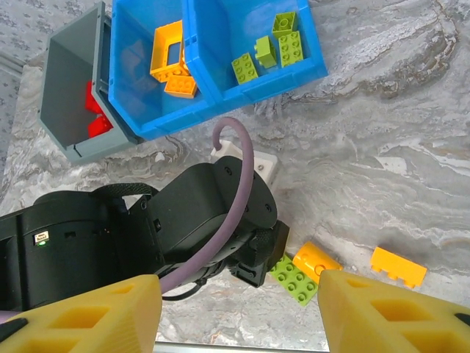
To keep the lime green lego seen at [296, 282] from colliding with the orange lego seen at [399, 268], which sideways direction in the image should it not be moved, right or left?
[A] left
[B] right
B
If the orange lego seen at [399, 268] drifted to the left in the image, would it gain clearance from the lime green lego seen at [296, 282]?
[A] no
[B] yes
A
